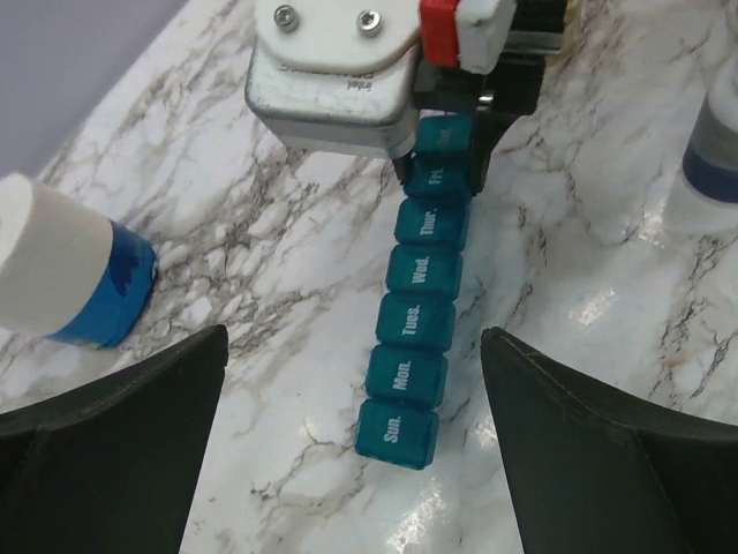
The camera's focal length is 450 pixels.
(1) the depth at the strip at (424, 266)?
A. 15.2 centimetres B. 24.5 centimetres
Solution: B. 24.5 centimetres
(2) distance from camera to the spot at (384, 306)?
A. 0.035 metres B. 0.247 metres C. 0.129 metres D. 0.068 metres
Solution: B. 0.247 metres
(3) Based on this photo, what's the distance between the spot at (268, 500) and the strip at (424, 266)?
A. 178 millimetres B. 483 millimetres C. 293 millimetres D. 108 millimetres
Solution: A. 178 millimetres
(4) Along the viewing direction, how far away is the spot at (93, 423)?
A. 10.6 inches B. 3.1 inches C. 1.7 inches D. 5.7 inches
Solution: B. 3.1 inches
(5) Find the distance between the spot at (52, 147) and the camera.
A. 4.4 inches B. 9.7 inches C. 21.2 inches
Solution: C. 21.2 inches
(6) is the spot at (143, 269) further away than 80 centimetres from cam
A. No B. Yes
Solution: A. No
